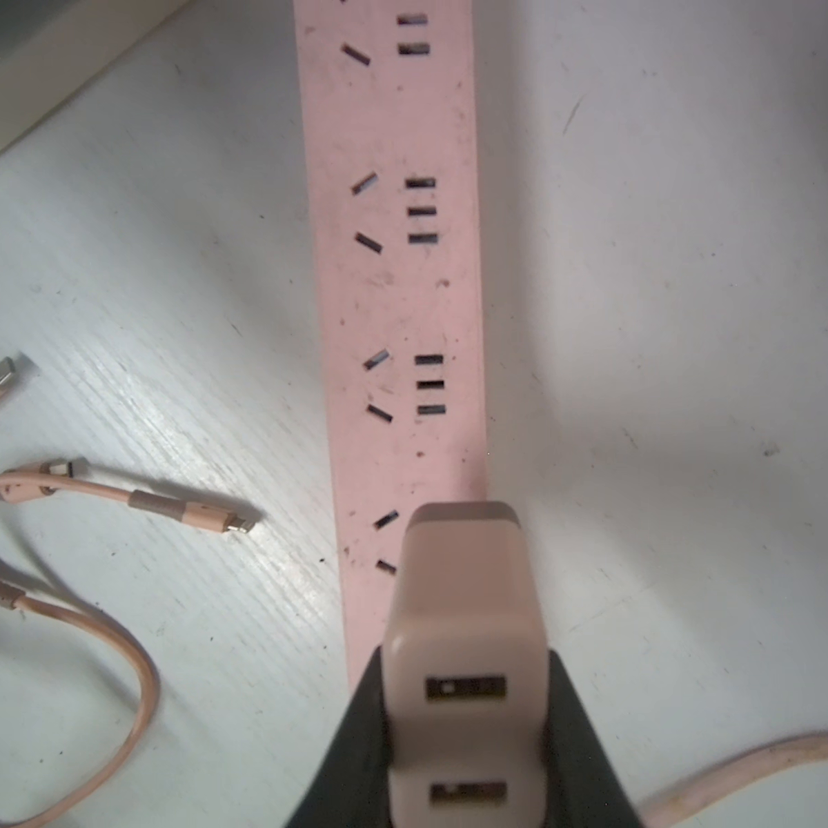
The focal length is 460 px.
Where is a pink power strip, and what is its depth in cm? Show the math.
Location: (386, 58)
Edge pixels: (323, 343), (481, 331)
Apparent size = √((481 - 323)² + (343 - 331)²) = 158 px
Physical size ≈ 4.3 cm
Distance from the camera = focal length × physical size / apparent size = 460 × 4.3 / 158 = 12.5 cm
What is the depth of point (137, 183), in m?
0.145
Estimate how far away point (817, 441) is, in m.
0.159
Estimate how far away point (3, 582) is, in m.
0.164
